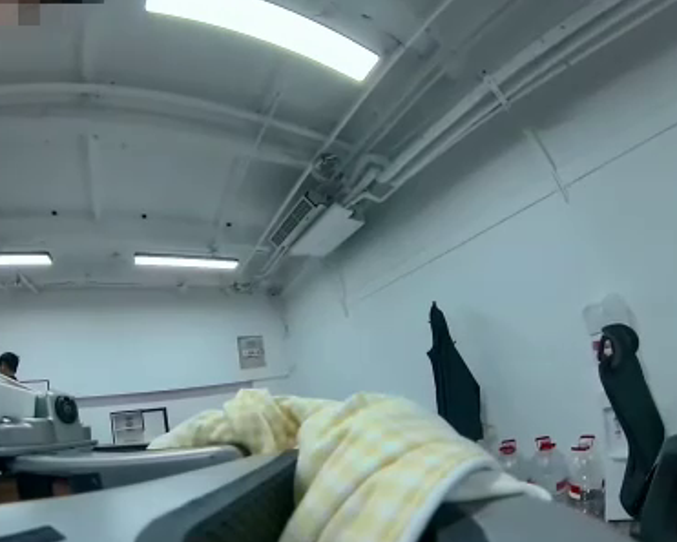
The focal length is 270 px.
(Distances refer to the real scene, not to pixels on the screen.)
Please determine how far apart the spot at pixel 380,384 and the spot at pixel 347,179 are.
It's about 2.10 m.

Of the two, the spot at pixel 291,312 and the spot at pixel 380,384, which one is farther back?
The spot at pixel 291,312, it's more distant.

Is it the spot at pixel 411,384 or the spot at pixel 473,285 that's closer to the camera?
That would be the spot at pixel 473,285.

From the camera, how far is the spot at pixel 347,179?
About 2.61 m from the camera.

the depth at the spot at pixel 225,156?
2.48 m, roughly.

